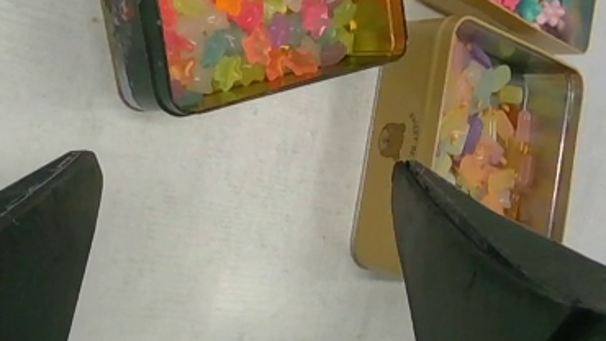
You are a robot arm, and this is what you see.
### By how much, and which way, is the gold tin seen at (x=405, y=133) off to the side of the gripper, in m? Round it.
right by 0.10

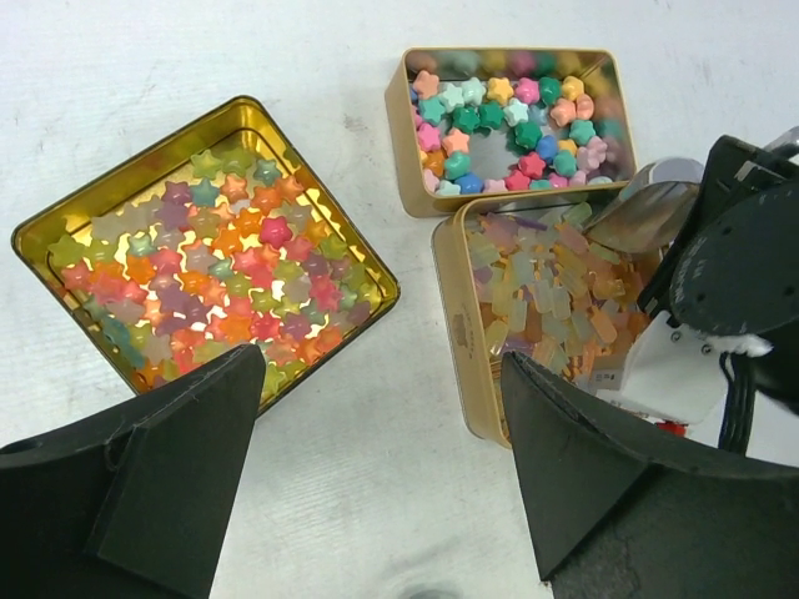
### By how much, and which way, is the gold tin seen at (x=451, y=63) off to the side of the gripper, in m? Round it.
right by 0.04

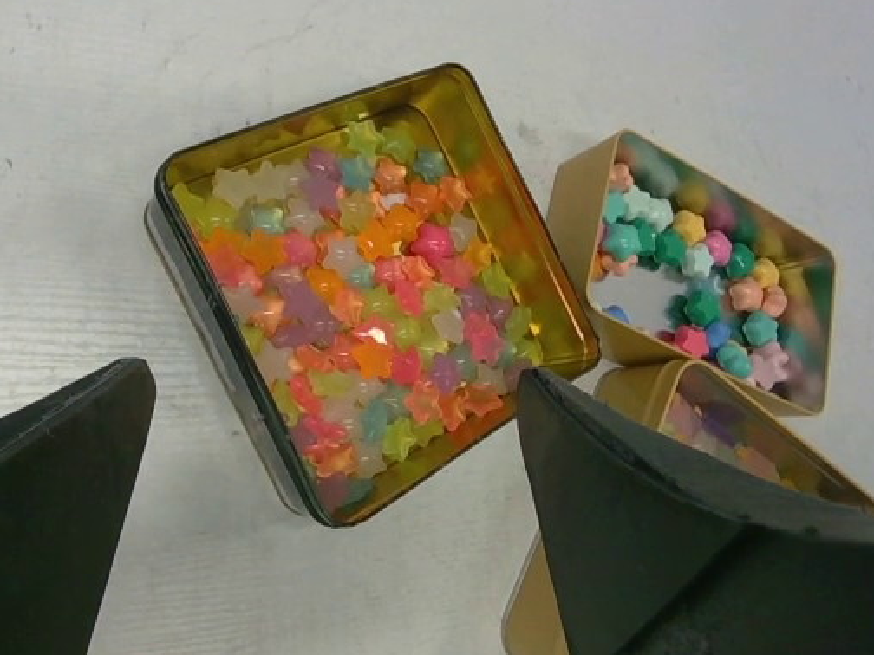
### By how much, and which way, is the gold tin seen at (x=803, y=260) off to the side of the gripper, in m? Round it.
right by 0.30

